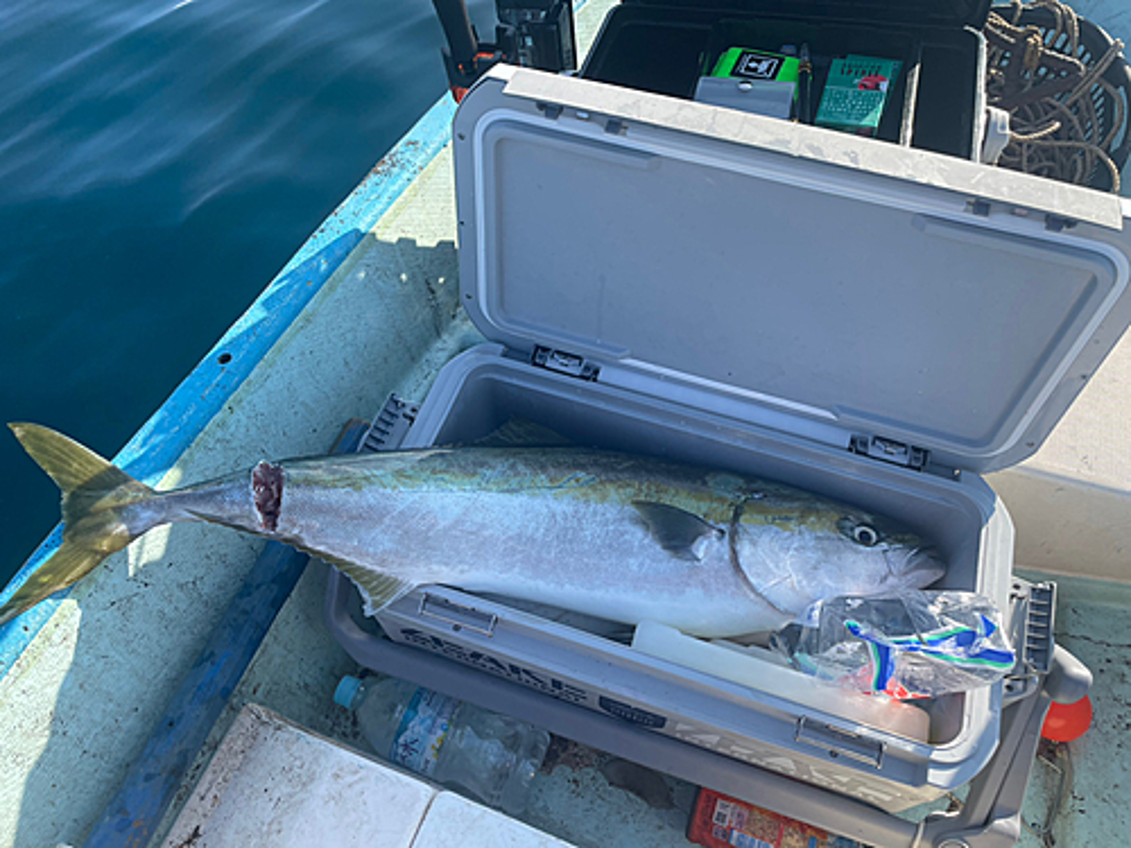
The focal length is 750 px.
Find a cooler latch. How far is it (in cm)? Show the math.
Location: (890, 451)
Edges: (851, 444), (926, 460)
Span in the image = sqrt((926 - 851)**2 + (460 - 444)**2) = 77 px
True span ~ 8.0 cm
Depth = focal length * true span / span in the image = 750 * 8.0 / 77 = 77.9 cm
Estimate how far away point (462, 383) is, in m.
0.872
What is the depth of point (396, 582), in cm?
74.0
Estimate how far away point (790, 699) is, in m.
0.654
